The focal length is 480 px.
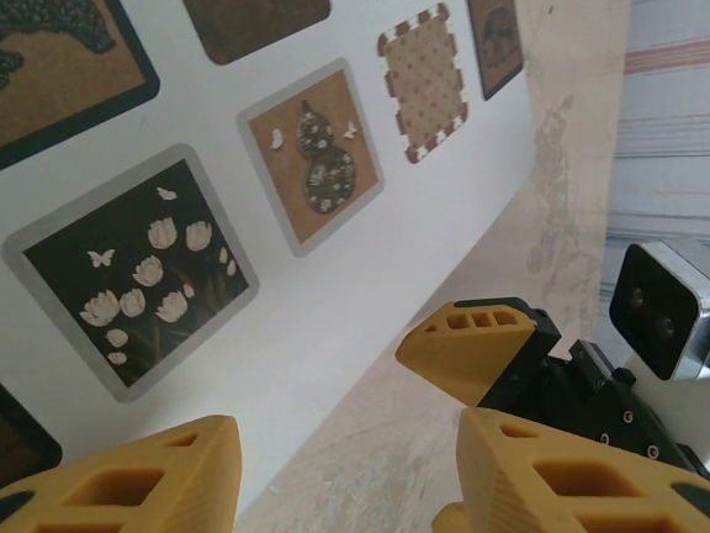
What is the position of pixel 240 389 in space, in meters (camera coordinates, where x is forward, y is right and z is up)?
(0.112, -0.027, -0.029)

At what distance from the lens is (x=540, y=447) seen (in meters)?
0.075

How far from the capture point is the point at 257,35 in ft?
0.329

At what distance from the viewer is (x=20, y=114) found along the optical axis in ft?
0.233

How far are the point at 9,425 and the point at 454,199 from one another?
0.454 ft

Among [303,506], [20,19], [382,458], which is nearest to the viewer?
[20,19]

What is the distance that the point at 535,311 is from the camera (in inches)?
9.49

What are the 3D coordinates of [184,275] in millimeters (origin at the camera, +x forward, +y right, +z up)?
(97, -35, -2)

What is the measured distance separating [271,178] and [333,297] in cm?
3.8

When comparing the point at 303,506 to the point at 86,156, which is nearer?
the point at 86,156

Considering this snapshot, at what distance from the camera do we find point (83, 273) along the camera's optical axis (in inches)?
3.22

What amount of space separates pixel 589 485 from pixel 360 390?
0.212 meters

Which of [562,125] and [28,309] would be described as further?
[562,125]

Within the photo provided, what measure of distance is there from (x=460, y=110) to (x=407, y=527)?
0.293m

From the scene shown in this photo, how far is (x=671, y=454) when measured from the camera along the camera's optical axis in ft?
0.572

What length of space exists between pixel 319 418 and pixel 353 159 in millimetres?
72

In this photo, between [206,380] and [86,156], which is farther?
[206,380]

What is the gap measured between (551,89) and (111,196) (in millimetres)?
422

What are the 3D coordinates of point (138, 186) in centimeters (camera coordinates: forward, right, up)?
(8.7, -4.0, 1.5)

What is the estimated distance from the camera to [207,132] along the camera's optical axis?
0.314 ft

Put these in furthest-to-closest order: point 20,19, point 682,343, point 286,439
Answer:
point 682,343, point 286,439, point 20,19

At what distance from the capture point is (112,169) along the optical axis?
0.272ft

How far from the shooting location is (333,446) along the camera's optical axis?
10.57 inches
